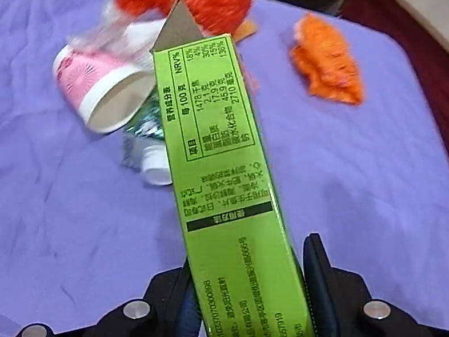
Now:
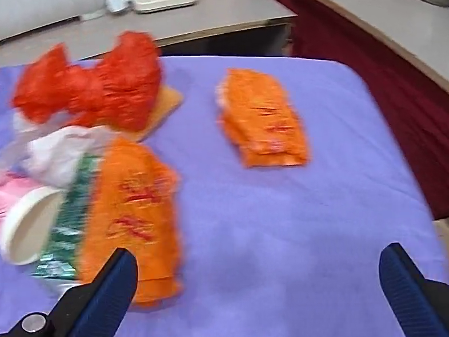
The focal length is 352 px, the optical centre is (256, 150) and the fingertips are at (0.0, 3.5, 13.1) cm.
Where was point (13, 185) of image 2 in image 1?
[106, 57]
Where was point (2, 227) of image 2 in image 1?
[88, 92]
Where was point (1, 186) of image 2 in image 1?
[93, 55]
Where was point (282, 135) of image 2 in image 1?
[346, 75]
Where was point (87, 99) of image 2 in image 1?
[186, 3]
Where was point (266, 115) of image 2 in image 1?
[332, 57]
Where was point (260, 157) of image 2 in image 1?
[324, 88]
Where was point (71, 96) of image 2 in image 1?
out of view
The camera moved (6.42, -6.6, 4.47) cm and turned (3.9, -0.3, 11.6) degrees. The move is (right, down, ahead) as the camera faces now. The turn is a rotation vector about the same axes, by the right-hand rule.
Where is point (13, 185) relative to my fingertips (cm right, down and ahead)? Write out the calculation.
Match in image 1: (106, 57)
Lens distortion: too large to triangulate
Depth by eye ≈ 25.4 cm
Right of the camera ≈ -21.2 cm
Down from the camera ≈ 3.0 cm
From the fingertips = (right, down, depth) - fingertips = (-21.2, 3.0, 25.4) - (0.0, 3.5, 13.1) = (-21.2, -0.5, 12.3) cm
If I closed now, would that point be between the fingertips? no
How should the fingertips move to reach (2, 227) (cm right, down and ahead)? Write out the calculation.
Match in image 1: (88, 92)
Lens distortion: too large to triangulate
Depth by eye ≈ 22.8 cm
Right of the camera ≈ -20.7 cm
Down from the camera ≈ 6.2 cm
From the fingertips = (right, down, depth) - fingertips = (-20.7, 6.2, 22.8) - (0.0, 3.5, 13.1) = (-20.7, 2.7, 9.7) cm
If I closed now, would that point be between the fingertips? no
